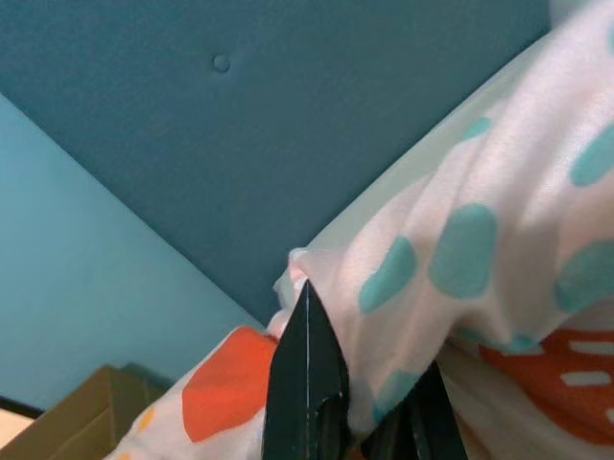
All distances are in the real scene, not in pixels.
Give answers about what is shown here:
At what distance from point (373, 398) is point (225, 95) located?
0.580 metres

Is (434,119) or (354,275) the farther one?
(434,119)

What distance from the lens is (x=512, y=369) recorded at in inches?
3.45

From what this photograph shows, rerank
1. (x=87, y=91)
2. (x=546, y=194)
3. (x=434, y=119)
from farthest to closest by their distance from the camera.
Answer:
1. (x=434, y=119)
2. (x=87, y=91)
3. (x=546, y=194)

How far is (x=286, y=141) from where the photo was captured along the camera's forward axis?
653 millimetres

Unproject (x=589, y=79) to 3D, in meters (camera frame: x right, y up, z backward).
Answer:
(0.045, 0.024, -0.062)

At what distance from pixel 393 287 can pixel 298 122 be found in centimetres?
61.2

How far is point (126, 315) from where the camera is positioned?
786 millimetres

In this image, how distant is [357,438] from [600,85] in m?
0.072

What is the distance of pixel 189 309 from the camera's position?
826mm

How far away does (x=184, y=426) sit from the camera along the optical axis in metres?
0.110

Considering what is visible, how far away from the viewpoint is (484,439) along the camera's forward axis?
0.092m

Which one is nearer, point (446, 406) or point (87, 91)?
point (446, 406)

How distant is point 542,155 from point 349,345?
46mm

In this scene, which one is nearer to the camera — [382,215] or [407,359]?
[407,359]

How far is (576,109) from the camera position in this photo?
0.062 metres

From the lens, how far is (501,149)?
64mm

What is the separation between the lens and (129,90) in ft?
1.720

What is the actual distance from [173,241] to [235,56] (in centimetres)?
31.0

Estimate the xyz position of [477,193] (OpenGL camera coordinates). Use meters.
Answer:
(0.027, 0.005, -0.063)

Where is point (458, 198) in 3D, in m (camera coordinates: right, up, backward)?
(0.025, 0.004, -0.065)

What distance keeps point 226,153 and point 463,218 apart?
58.6 centimetres

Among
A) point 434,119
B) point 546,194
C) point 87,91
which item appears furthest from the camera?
point 434,119
